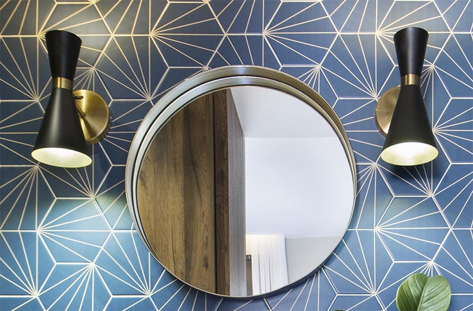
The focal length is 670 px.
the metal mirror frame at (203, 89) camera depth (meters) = 1.7
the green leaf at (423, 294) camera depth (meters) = 1.6
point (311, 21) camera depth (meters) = 1.7
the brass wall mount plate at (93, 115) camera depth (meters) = 1.7
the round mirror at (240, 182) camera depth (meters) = 1.6
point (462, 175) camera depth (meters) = 1.7
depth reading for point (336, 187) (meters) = 1.6
